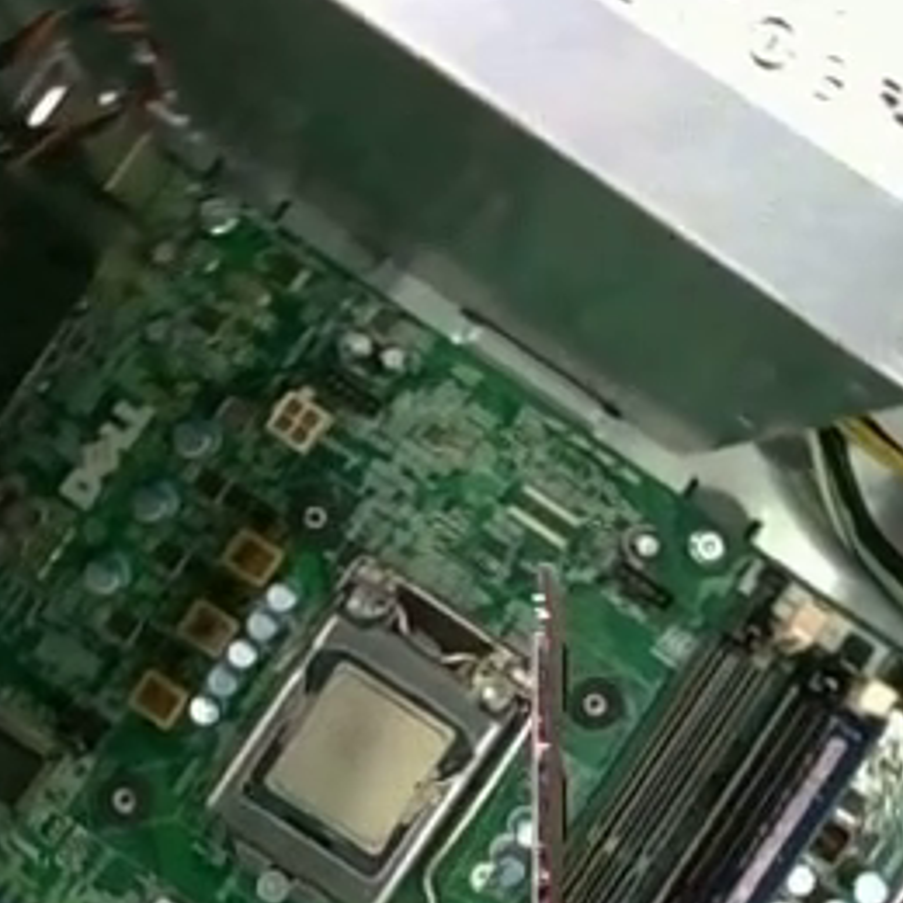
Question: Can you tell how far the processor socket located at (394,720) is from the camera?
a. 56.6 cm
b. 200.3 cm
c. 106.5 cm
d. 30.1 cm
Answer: d.

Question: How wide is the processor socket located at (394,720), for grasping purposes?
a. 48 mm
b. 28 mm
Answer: a.

